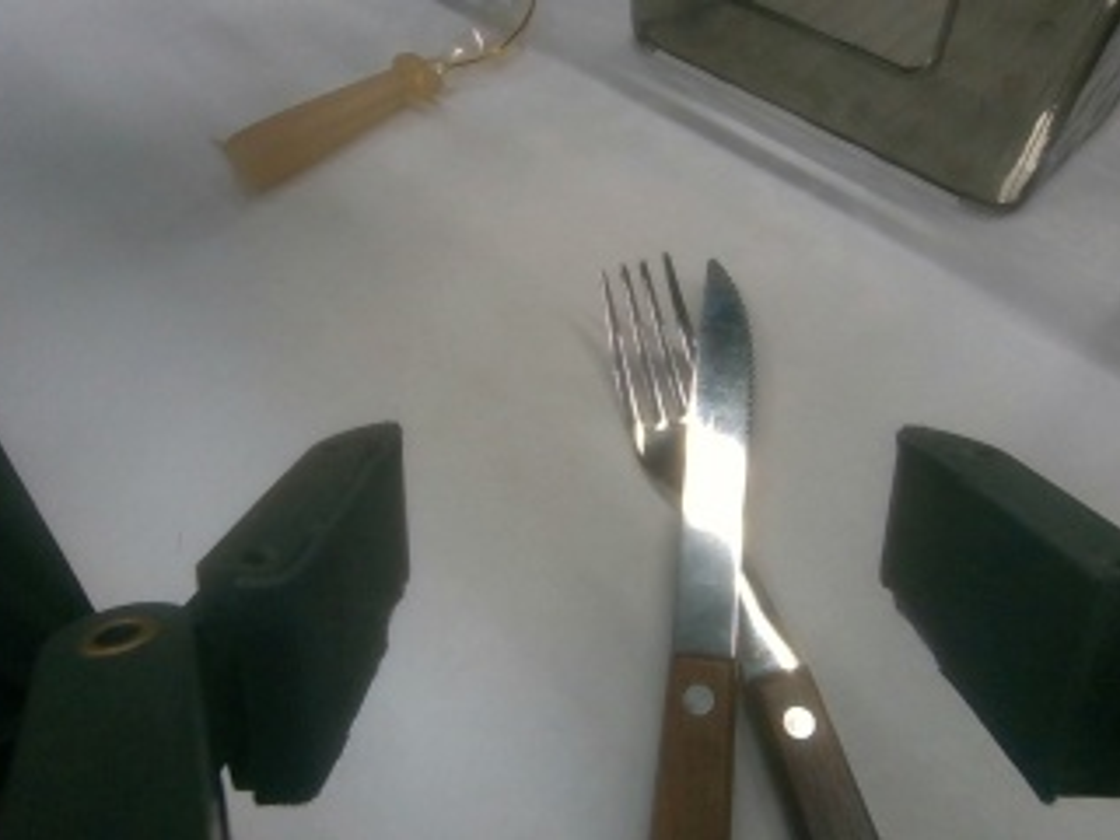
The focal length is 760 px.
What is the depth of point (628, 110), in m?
0.259
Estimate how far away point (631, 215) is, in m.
0.233
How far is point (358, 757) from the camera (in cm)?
15.6
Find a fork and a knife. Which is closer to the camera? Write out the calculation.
Fork: at (652, 341), depth ~ 20.6 cm
Knife: at (698, 722), depth ~ 14.3 cm
Depths: 14.3 < 20.6
Answer: knife
